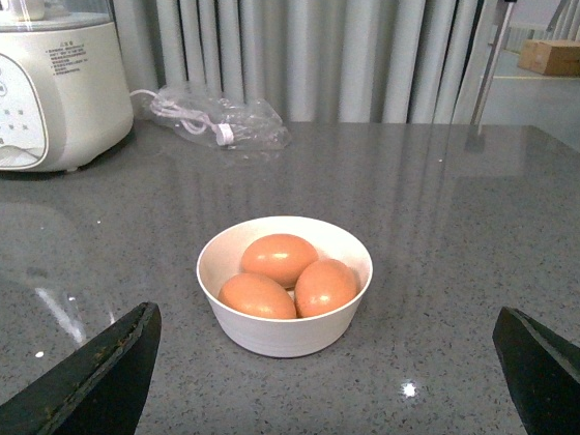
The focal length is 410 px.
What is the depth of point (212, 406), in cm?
23.7
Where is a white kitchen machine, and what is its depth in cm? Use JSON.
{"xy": [44, 98], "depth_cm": 44.1}
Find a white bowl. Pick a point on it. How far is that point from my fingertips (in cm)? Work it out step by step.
Where the fingertips would meet: at (319, 318), depth ≈ 10.0 cm
White bowl: at (264, 337), depth ≈ 24.8 cm
Forward = object depth - fingertip depth = 24.8 - 10.0 = 14.8 cm
Right of the fingertips ≈ -2.2 cm
Down from the fingertips ≈ 4.5 cm
Straight-line distance = sqrt(forward^2 + right^2 + down^2) = sqrt(14.8^2 + (-2.2)^2 + 4.5^2) = 15.6 cm
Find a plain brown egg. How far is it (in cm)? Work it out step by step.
Position in the image: (256, 295)
Edge pixels: (224, 284), (295, 307)
Span in pixels = sqrt((295 - 224)^2 + (307 - 284)^2) = 75 px
Actual span ≈ 4.9 cm
Depth = focal length * actual span / span in pixels = 410 * 4.9 / 75 = 26.8 cm
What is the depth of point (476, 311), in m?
0.31
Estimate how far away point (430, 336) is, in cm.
28.6
